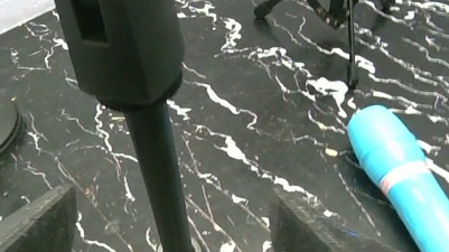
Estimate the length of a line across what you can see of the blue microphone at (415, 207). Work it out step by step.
Real size ~ 3.3 cm
Edges: (401, 217), (443, 191)
Apparent size = sqrt((443 - 401)**2 + (217 - 191)**2) = 49 px
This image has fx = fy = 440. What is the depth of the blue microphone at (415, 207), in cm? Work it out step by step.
Depth = focal length * real size / apparent size = 440 * 3.3 / 49 = 29.6 cm
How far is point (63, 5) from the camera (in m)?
0.08
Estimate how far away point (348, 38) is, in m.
0.48
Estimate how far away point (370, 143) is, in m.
0.34
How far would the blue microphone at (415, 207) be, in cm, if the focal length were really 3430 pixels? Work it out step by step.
Depth = focal length * real size / apparent size = 3430 * 3.3 / 49 = 231.0 cm
